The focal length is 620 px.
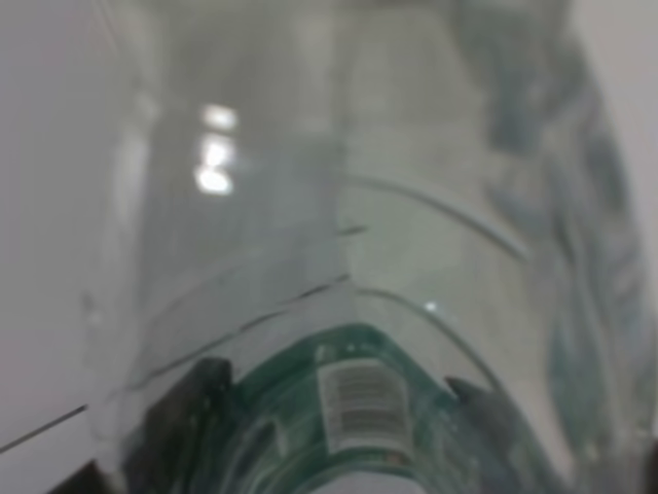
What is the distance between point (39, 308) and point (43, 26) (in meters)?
0.10

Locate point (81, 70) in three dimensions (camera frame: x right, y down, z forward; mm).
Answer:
(-93, -65, 237)

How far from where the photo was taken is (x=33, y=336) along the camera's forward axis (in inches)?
9.52

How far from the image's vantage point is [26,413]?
245 millimetres

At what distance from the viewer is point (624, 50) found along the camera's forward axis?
207 millimetres

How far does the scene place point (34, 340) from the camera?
24.2 centimetres

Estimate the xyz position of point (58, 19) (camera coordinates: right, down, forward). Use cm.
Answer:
(-10.0, -8.2, 23.3)

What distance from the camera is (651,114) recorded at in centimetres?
20.1

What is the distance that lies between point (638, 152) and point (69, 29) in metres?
0.21

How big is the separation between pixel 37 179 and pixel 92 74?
0.146 feet

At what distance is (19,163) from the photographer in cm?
23.3

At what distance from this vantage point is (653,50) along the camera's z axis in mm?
201

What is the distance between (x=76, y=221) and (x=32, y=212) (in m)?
0.02

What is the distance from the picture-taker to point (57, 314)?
0.796ft

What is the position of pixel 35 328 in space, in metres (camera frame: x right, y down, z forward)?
(-0.112, 0.033, 0.242)

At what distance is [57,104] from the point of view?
0.773 ft

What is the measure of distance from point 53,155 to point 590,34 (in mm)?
198
